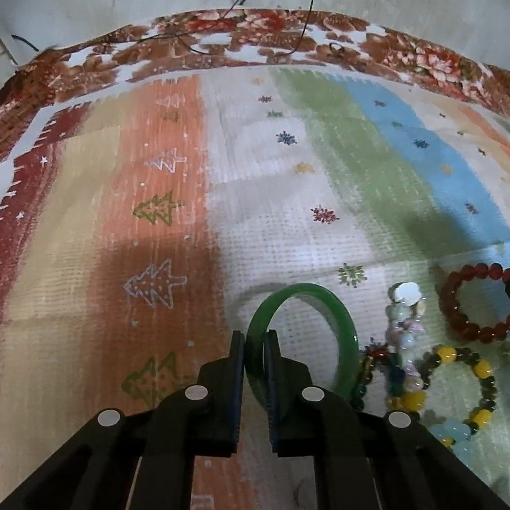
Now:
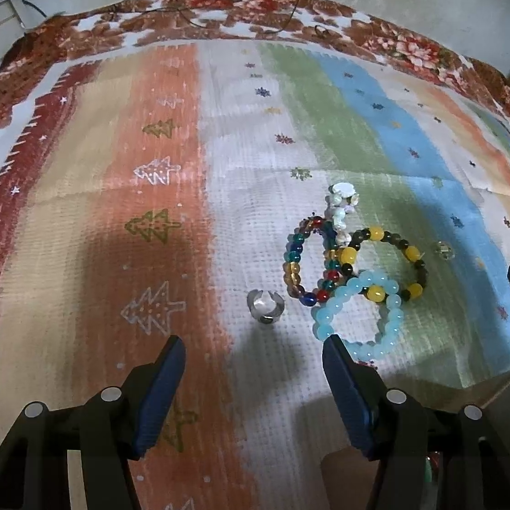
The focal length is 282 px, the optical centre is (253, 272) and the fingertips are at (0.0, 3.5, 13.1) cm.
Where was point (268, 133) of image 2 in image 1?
[303, 208]
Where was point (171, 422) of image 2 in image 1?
out of view
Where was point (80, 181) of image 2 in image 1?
[58, 295]
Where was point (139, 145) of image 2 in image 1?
[129, 238]
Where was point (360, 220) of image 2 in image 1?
[428, 336]
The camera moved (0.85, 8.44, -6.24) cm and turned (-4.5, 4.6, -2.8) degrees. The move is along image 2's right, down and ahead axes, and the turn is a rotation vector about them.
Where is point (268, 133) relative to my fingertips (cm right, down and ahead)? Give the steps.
In image 1: (303, 208)
Lens distortion: too large to triangulate
Depth: about 28.2 cm
Right of the camera: about 1.7 cm
Down from the camera: about -15.3 cm
From the fingertips = (right, down, depth) - fingertips = (1.7, -15.3, 28.2) - (0.0, 3.5, 13.1) = (1.7, -18.8, 15.1) cm
Is that point where the fingertips would close? no
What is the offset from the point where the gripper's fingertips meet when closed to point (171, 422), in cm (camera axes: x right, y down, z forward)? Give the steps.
In image 1: out of view, so can't triangulate
Depth: about 13.8 cm
Right of the camera: about -4.6 cm
Down from the camera: about 8.5 cm
From the fingertips = (right, down, depth) - fingertips = (-4.6, 8.5, 13.8) - (0.0, 3.5, 13.1) = (-4.6, 5.0, 0.7) cm
Is that point where the fingertips would close? no
